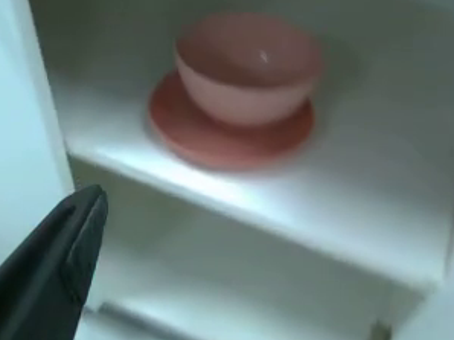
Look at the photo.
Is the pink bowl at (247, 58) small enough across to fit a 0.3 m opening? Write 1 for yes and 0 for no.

1

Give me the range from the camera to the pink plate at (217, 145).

46.1 cm

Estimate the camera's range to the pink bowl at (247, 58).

51.0 cm

